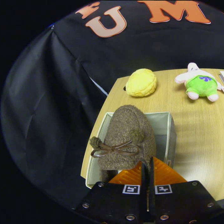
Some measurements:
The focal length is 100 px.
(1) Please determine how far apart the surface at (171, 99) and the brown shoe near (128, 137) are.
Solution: ~36.9 centimetres
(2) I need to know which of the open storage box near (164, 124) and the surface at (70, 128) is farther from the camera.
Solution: It would be the surface at (70, 128).
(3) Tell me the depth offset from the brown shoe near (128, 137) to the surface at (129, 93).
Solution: 35.5 centimetres more distance.
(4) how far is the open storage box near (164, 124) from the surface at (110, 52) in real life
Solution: The distance is about 74.6 centimetres.
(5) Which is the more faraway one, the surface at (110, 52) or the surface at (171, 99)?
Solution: The surface at (110, 52) is further away.
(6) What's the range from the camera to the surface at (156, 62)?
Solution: The camera is 59.1 centimetres from the surface at (156, 62).
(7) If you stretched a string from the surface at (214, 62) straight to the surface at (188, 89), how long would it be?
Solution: Approximately 43.8 centimetres.
